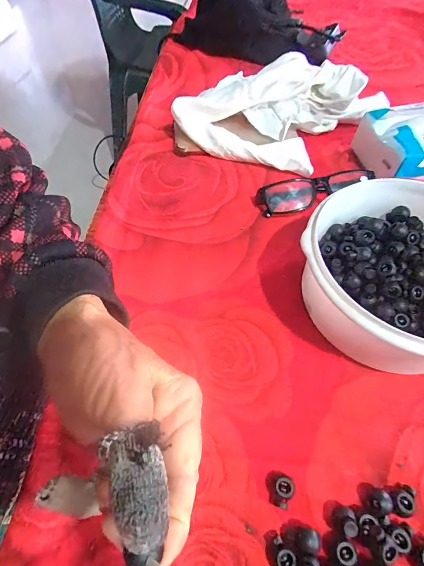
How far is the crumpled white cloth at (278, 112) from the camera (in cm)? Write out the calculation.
Edges: (171, 113), (388, 101)
True size ≈ 29.2 cm
Apparent size = √((388 - 171)² + (113 - 101)²) = 217 px
Focal length ≈ 330 px
Distance = focal length × true size / apparent size = 330 × 29.2 / 217 = 44.4 cm
